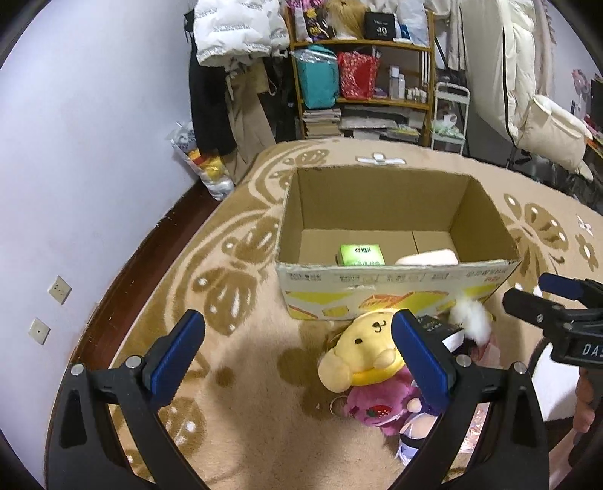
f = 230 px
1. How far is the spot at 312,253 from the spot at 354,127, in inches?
40.4
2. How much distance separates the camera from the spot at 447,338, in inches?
6.6
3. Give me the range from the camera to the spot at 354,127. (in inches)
42.5
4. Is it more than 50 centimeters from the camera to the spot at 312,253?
No
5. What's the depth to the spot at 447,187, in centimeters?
25.8
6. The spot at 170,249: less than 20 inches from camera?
No
